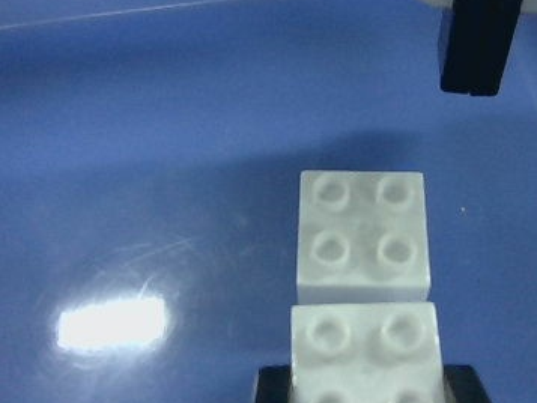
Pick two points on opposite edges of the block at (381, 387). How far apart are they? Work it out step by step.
Physical span ≈ 3.1 cm
Edge pixels: (292, 389), (443, 386)
Span in the image = √((443 − 292)² + (389 − 386)²) = 151 px
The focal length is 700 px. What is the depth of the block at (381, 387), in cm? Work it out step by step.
Distance from the camera = focal length × physical span / span in the image = 700 × 3.1 / 151 = 14.4 cm
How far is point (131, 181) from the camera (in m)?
0.208
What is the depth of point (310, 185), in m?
0.182
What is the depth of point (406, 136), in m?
0.215
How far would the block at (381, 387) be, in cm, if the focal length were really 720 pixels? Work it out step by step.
Distance from the camera = focal length × physical span / span in the image = 720 × 3.1 / 151 = 14.8 cm
